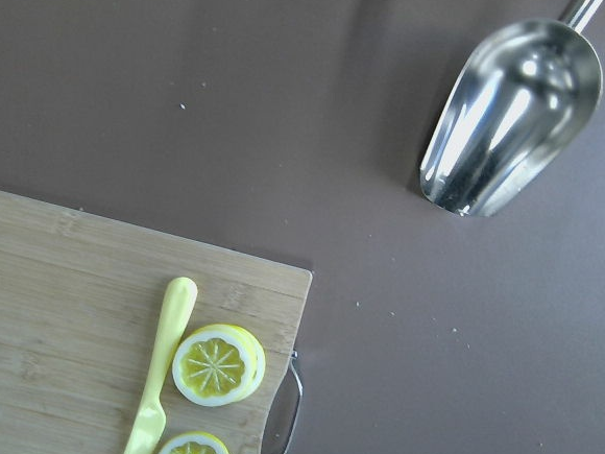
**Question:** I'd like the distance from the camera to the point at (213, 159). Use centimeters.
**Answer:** around 37.4 cm

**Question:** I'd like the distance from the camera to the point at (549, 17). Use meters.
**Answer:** around 0.380 m

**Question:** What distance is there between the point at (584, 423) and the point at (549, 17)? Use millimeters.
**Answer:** around 330 mm

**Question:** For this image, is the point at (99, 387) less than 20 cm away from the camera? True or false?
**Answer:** false

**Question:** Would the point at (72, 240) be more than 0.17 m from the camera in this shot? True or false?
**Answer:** true

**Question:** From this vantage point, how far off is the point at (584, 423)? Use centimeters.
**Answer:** around 39.9 cm

